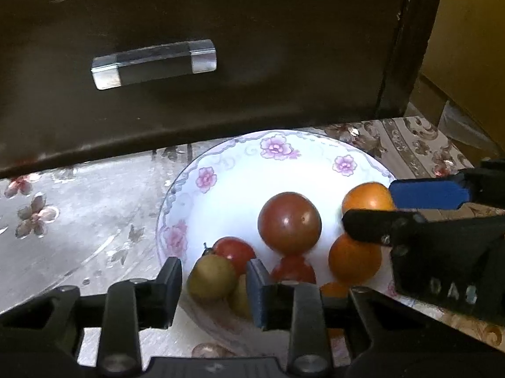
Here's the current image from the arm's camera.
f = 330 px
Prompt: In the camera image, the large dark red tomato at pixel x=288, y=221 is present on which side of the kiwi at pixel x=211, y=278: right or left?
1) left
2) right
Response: 2

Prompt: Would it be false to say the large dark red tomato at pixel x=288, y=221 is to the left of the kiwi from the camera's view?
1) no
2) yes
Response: 2

